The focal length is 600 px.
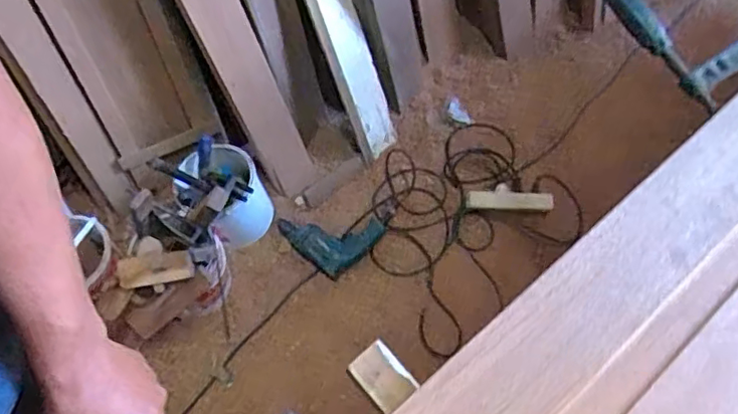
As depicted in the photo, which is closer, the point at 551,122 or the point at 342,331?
the point at 342,331

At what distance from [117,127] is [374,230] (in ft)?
2.106

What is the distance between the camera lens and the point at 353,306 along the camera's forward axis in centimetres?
138.7

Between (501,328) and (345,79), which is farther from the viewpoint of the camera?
(345,79)

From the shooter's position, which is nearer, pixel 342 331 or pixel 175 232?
pixel 175 232

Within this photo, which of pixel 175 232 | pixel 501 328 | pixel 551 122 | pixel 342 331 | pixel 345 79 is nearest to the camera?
pixel 501 328

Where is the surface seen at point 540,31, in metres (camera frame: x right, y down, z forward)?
(0.510, -0.522, 1.790)

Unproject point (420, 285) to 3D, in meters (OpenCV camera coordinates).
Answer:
(0.123, 0.187, 1.424)

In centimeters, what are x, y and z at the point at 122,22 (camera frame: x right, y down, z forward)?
(-51.3, -38.3, 124.9)

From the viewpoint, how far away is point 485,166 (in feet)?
4.973

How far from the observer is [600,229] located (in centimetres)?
60.9

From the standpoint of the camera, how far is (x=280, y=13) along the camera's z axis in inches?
55.46

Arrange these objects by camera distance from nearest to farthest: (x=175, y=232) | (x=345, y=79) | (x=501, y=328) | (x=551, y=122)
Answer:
(x=501, y=328), (x=175, y=232), (x=345, y=79), (x=551, y=122)

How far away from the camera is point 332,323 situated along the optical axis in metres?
1.372

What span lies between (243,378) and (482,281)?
23.30 inches

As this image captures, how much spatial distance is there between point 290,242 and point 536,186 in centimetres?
63.1

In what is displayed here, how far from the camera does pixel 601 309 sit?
22.78 inches

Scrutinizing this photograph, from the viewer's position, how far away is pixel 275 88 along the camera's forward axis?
1.389 meters

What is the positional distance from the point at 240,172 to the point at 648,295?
101.0cm

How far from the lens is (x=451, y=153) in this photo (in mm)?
1547

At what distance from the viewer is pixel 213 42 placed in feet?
4.001

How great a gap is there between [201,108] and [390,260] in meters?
0.574

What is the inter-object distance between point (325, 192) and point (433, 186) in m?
0.276
